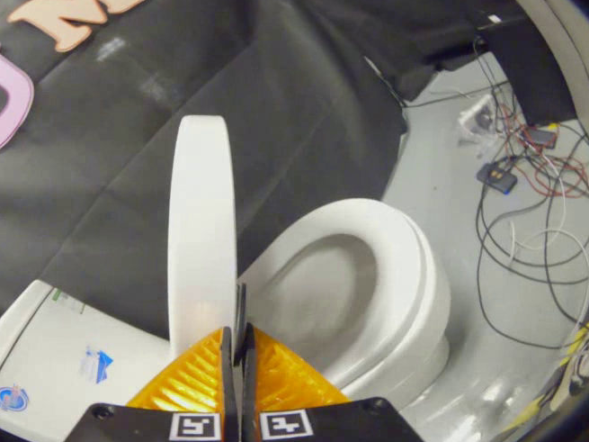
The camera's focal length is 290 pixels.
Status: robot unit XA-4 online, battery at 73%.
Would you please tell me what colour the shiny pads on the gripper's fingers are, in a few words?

Orange-gold

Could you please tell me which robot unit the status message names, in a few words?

Unit XA-4

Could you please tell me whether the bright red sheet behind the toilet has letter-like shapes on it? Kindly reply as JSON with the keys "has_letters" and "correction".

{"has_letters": true, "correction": "The sheet behind the toilet is black, not bright red."}

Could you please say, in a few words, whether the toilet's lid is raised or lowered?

Raised upright

camera to the pale floor at (x=445, y=188) distance pls
No need to be exact.

It's about 75 cm away.

